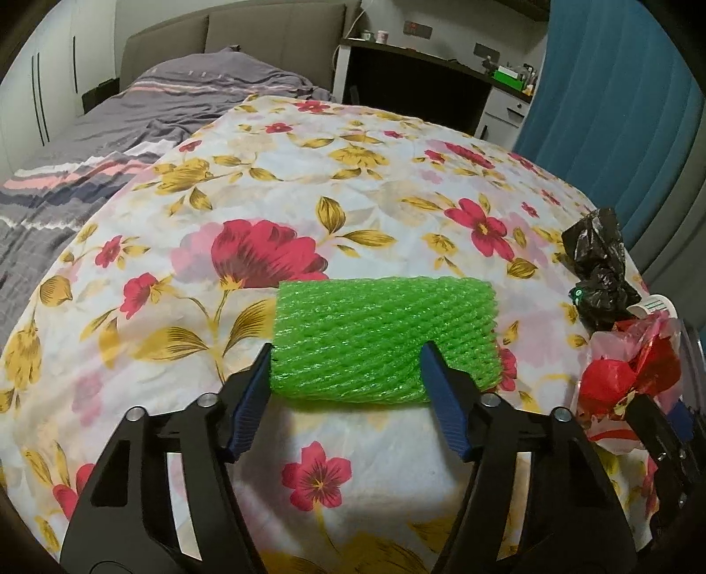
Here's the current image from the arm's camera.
Along the optical axis, the surface at (309, 81) is offset behind the surface at (263, 201) by 0.915 metres.
The surface at (502, 343) sits 0.146 metres from the camera.
The scene depth at the surface at (378, 89) is 1.201 metres.
Along the depth axis, the surface at (335, 164) lies beyond the surface at (248, 351) by 0.131 metres.
From the viewpoint of this photo, the surface at (199, 149) is 0.253 metres away.
